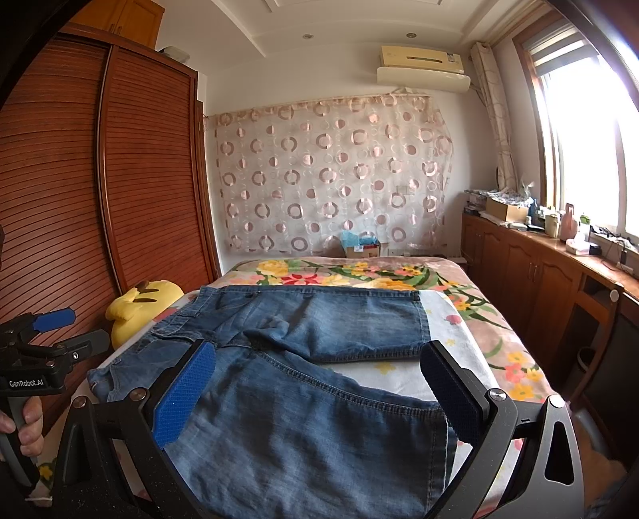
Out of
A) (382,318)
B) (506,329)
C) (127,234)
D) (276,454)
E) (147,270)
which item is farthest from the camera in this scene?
(147,270)

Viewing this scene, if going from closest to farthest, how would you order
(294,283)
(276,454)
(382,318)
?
(276,454) → (382,318) → (294,283)

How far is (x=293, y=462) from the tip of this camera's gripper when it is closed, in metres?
0.134

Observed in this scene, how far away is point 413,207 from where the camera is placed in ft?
6.450

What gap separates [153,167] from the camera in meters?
0.908

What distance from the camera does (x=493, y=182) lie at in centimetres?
175.4

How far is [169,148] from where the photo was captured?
99.9cm

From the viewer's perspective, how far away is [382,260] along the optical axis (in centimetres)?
152.6

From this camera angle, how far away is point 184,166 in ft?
3.763

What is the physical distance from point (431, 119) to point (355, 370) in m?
2.210

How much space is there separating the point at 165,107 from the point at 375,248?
70.60 inches

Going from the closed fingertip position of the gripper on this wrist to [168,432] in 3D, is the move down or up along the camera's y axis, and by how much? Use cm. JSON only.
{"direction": "down", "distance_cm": 1.8}

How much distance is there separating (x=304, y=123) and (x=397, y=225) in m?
1.207

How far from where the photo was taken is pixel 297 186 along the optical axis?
2057mm

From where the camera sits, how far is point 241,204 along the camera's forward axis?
2.158m

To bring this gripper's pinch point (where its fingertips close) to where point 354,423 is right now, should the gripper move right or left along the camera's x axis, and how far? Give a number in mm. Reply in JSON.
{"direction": "right", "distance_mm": 35}

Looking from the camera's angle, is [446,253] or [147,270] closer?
[147,270]

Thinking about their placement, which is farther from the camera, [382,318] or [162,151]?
[162,151]

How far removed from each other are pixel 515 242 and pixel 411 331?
1.378 meters

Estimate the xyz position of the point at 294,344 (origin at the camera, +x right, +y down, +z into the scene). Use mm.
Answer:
(-32, 98, 336)

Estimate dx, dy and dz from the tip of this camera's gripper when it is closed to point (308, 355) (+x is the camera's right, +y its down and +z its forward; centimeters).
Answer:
(-1.3, 7.3, 19.0)

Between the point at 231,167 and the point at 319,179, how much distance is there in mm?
831

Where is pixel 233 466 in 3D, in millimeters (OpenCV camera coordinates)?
(-73, 168, 158)

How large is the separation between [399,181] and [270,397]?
6.749ft

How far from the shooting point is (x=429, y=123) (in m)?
1.683

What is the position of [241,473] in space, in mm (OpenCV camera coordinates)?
(-65, 170, 152)
